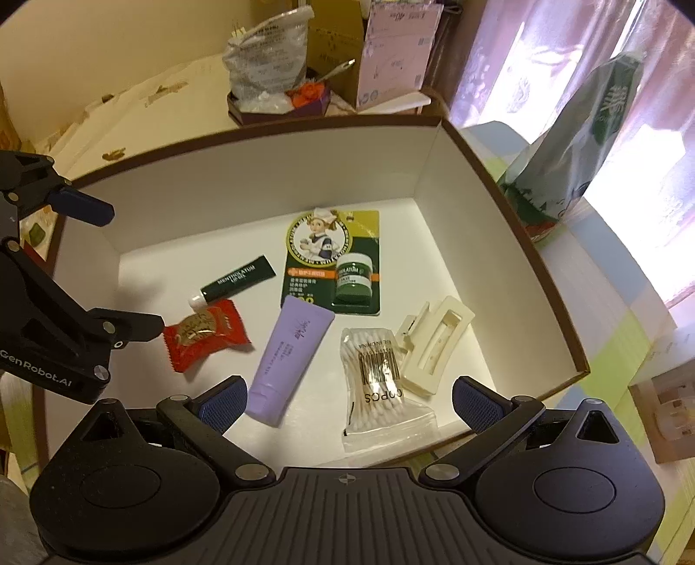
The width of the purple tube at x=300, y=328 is 3.6 cm.
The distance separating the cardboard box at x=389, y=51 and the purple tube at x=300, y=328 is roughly 102.1 cm.
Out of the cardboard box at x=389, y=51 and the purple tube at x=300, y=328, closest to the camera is the purple tube.
